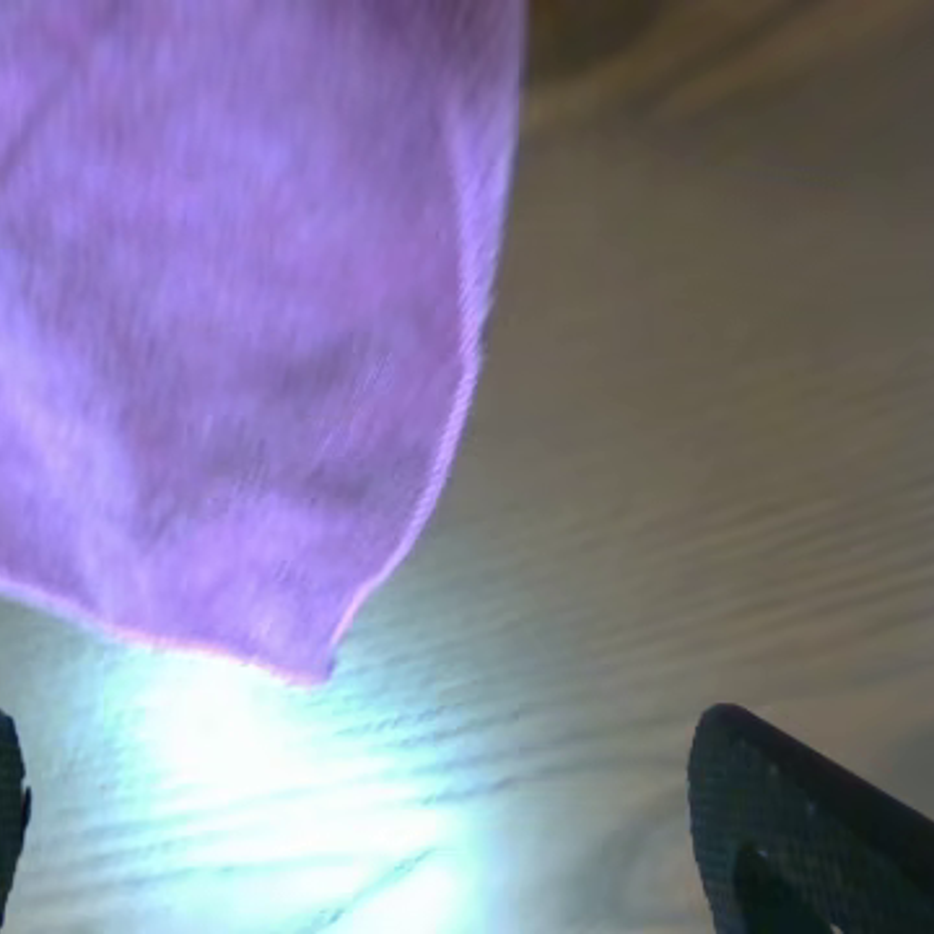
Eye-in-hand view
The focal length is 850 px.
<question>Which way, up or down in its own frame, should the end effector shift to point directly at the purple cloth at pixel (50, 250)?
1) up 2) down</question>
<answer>1)</answer>
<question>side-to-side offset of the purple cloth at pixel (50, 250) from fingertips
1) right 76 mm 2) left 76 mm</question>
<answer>2)</answer>
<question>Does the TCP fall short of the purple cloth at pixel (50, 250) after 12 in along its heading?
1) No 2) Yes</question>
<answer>1)</answer>
